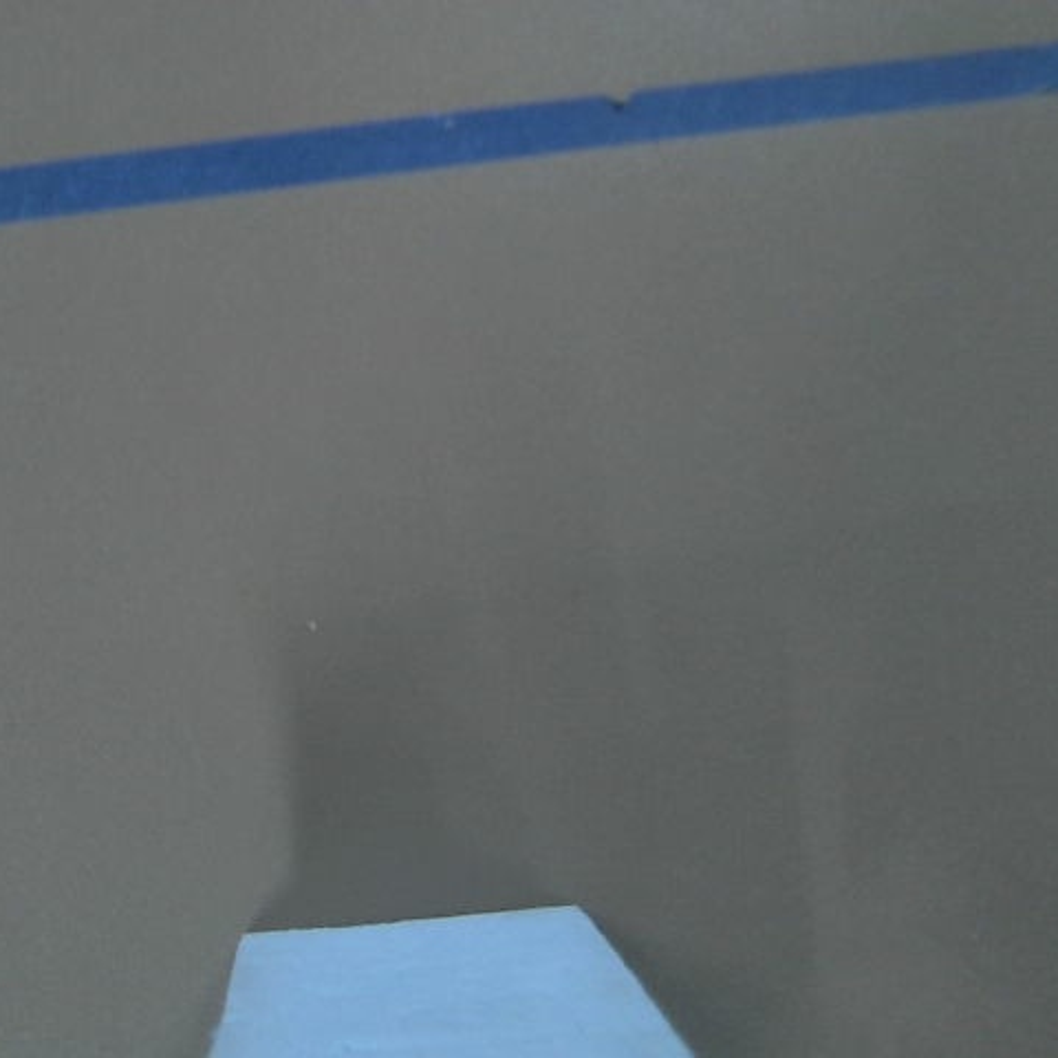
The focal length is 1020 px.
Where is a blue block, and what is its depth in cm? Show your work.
Pixel: (512, 981)
Edge pixels: (232, 981), (635, 981)
Span in pixels = 635 − 232 = 403 px
Real span ≈ 6.1 cm
Depth = focal length × real span ÷ span in pixels = 1020 × 6.1 ÷ 403 = 15.4 cm
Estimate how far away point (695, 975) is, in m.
0.184
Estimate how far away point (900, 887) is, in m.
0.187
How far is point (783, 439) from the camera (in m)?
0.190
